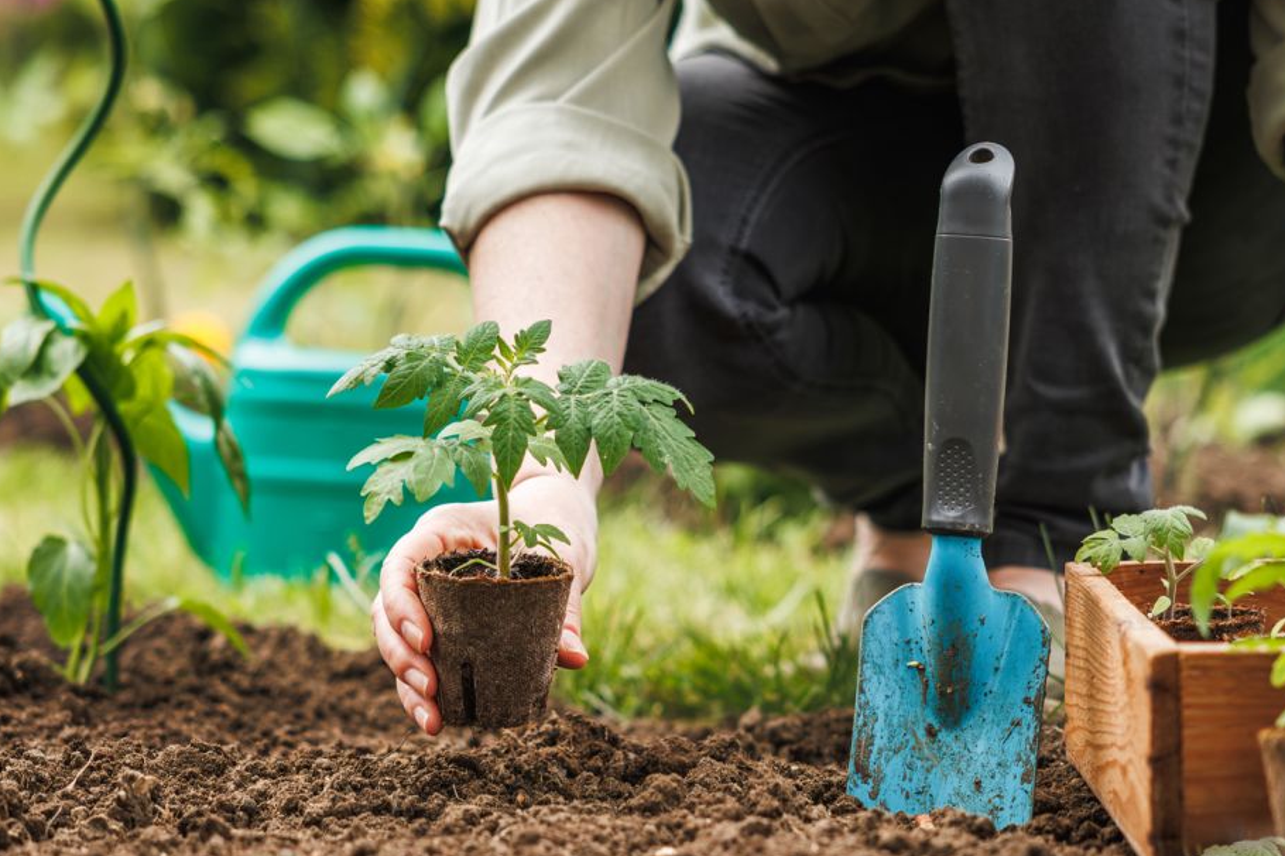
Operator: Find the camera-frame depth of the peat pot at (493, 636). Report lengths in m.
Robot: about 1.103 m
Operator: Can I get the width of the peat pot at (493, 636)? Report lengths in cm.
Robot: about 7.1 cm
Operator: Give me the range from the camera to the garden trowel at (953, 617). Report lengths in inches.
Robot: about 44.2 in
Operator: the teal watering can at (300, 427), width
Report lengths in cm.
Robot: about 20.2 cm
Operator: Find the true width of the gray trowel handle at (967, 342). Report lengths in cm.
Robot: about 3.1 cm
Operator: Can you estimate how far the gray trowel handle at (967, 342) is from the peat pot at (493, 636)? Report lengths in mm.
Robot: about 224 mm
